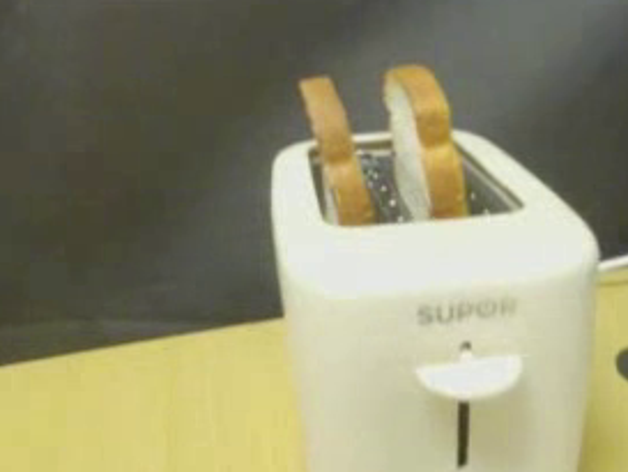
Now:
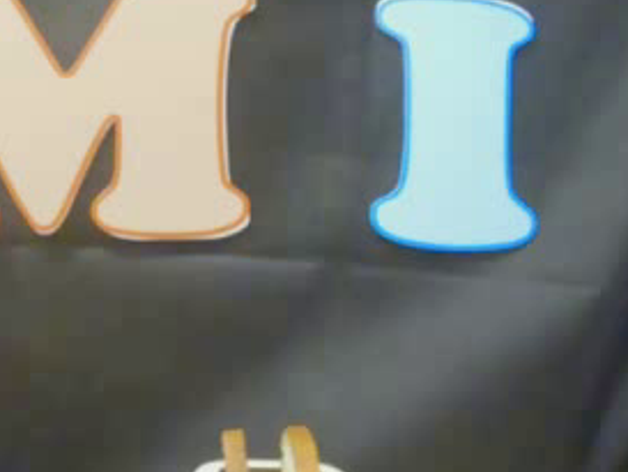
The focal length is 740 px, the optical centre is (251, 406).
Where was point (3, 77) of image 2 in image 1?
out of view
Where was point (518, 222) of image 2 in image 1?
out of view
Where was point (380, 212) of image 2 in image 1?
out of view
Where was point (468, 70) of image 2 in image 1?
out of view
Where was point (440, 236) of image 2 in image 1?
out of view
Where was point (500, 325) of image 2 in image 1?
out of view
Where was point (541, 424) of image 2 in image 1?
out of view
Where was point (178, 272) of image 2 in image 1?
out of view
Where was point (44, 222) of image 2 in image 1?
out of view
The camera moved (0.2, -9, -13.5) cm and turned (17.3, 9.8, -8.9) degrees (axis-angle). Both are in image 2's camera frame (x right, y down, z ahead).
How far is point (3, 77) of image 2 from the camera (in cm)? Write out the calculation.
Match in image 1: out of view, so can't triangulate
Depth by eye ≈ 63.3 cm
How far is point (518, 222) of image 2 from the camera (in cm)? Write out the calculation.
Match in image 1: out of view, so can't triangulate
Depth by eye ≈ 70.3 cm
